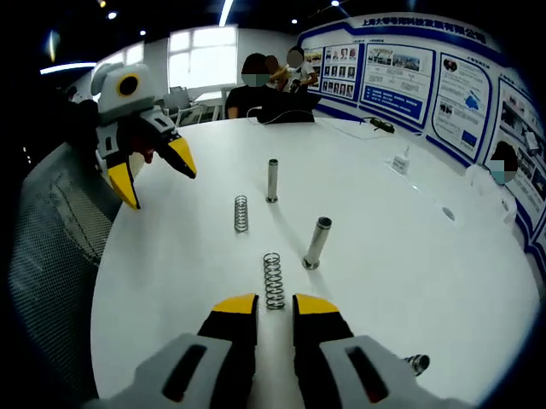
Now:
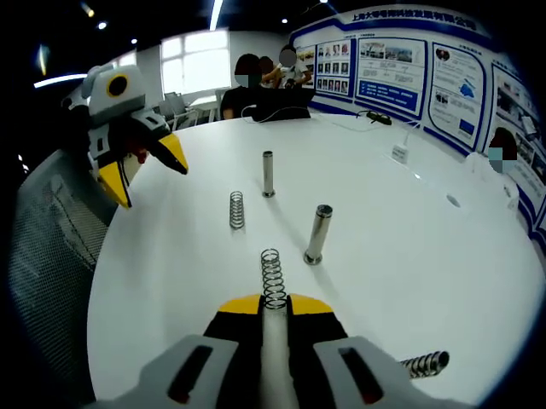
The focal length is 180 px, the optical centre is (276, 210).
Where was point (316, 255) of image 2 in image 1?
[314, 261]
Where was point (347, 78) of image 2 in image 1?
[353, 83]
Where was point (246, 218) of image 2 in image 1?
[249, 222]
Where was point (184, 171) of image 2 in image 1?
[193, 176]
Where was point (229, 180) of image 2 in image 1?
[233, 183]
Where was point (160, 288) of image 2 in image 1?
[166, 285]
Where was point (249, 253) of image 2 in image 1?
[252, 256]
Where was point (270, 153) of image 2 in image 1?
[276, 162]
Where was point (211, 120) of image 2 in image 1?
[215, 117]
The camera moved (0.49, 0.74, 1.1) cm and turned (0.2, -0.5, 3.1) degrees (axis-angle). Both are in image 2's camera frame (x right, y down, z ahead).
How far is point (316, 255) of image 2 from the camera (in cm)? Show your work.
Same point in image 1: (314, 261)
Lens distortion: small
Corrected for the turn = (314, 261) rotated by (-0.2, 0.5, -3.1) degrees = (318, 260)
Disparity in y = 260 - 255 = 5 px, too small to triangulate
Depth by eye ≈ 14.5 cm
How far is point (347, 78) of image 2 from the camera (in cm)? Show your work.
Same point in image 1: (353, 83)
Lens distortion: too large to triangulate
Depth by eye ≈ 215.2 cm
